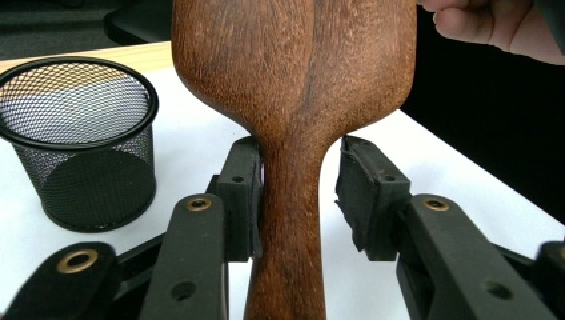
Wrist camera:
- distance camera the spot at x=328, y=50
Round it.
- around 8 centimetres
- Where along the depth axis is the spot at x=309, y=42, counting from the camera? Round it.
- around 8 centimetres
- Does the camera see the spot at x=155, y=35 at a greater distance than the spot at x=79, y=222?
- yes
